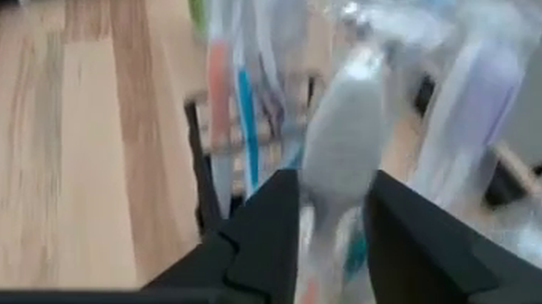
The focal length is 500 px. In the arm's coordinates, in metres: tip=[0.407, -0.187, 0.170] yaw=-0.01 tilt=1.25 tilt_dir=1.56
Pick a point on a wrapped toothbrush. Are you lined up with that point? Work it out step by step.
Wrapped toothbrush: pixel (343, 139)
Spot straight below the gripper: (331, 187)
Error right in the picture ≈ 0.001 m
Error up in the picture ≈ -0.003 m
Picture right, in the arm's axes = (cos(yaw), sin(yaw)) = (cos(-0.01), sin(-0.01)) = (1.000, -0.010)
Picture up, in the arm's axes = (-sin(yaw), cos(yaw)) = (0.010, 1.000)
Move = error right · picture right + error up · picture up = 0.001 · (1.000, -0.010) + (-0.003) · (0.010, 1.000) = (0.001, -0.003) m
Target = tip + move = (0.407, -0.187) + (0.001, -0.003) = (0.408, -0.190) m
Distance to move = √(0.001² + (-0.003)²) = 0.003 m
Lined up (within 0.02 m)? 0.003 < 0.02, so yes
